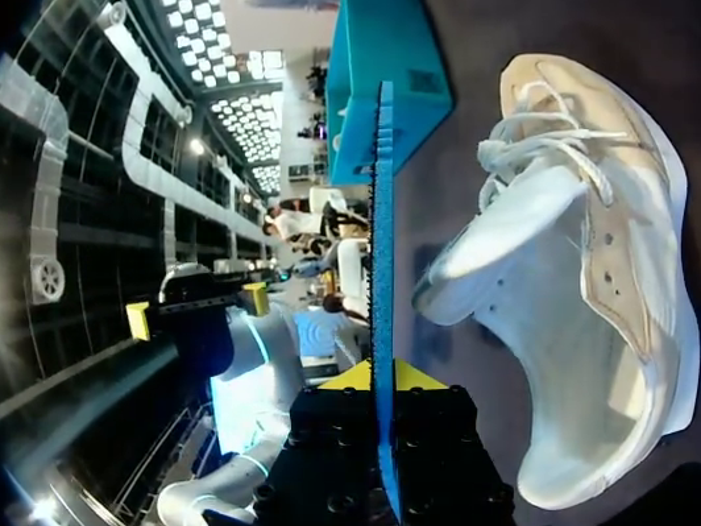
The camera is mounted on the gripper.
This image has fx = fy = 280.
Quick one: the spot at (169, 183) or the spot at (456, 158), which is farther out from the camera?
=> the spot at (169, 183)
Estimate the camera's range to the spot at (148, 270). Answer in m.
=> ~5.16 m
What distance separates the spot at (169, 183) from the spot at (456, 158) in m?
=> ~7.35 m
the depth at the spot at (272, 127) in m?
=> ~7.31 m
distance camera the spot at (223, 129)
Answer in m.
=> ~7.34 m
